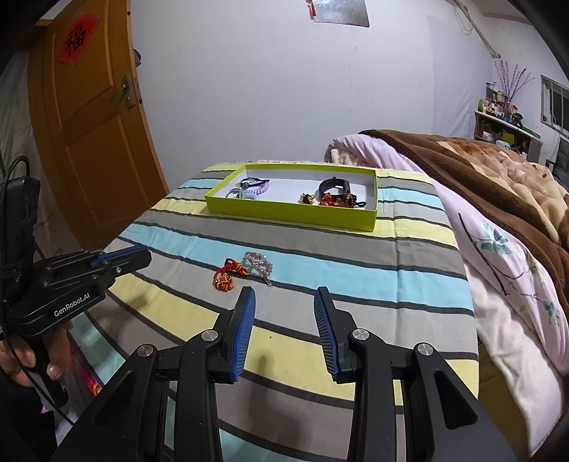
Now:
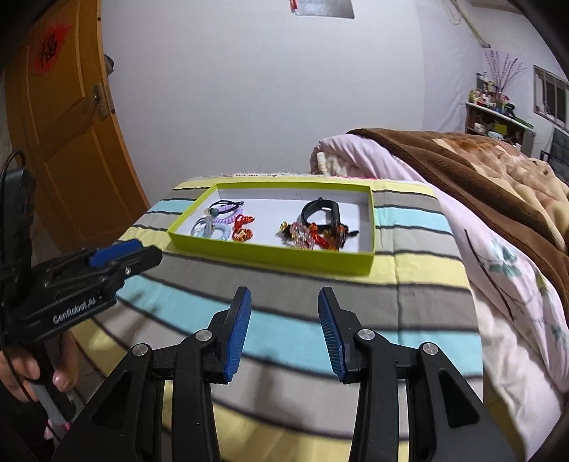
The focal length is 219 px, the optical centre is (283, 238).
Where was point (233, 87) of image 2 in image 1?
[254, 87]
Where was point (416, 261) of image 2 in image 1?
[411, 223]
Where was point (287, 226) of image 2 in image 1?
[306, 196]
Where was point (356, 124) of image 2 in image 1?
[368, 126]
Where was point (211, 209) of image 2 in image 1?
[241, 183]
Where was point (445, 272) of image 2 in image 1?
[436, 233]
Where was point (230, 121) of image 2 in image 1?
[249, 119]
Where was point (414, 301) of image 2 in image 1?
[409, 249]
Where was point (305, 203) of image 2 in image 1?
[321, 181]
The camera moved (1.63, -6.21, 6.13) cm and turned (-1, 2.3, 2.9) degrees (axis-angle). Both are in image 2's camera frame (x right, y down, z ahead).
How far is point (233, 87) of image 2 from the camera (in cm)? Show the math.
Same point in image 1: (254, 87)
Lens distortion: too large to triangulate
Estimated depth ~ 99.9 cm
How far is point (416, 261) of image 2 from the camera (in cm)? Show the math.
Same point in image 1: (411, 223)
Lens distortion: too large to triangulate
Estimated depth ~ 22.6 cm
